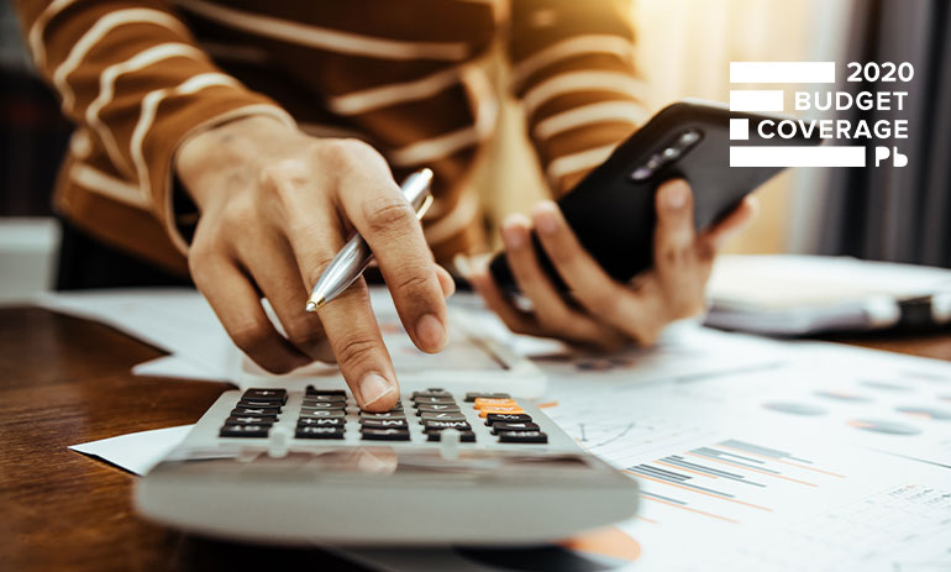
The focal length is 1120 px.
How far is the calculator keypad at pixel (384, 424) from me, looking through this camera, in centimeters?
39.8 centimeters.

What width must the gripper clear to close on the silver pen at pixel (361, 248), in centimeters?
1.0 centimeters.

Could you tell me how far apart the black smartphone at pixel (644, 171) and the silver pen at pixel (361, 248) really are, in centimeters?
17.5 centimeters.

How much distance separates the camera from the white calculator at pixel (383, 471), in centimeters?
33.8 centimeters.

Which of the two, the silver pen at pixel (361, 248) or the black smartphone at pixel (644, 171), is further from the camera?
The black smartphone.

